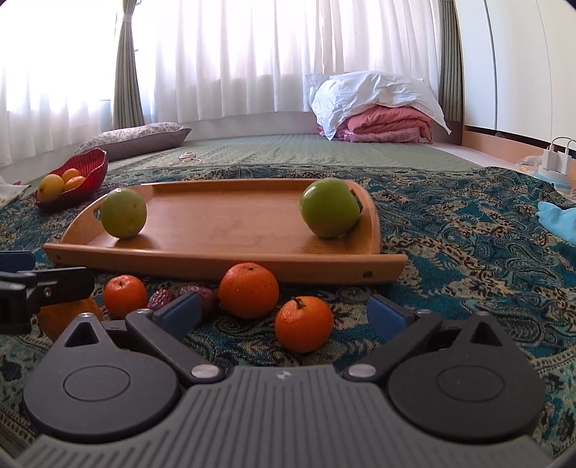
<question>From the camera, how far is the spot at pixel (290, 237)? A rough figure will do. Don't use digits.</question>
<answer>One foot</answer>
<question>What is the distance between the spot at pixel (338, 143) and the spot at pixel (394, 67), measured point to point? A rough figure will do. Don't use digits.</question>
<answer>Three feet</answer>
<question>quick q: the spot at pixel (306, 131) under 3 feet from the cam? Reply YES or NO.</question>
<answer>NO</answer>
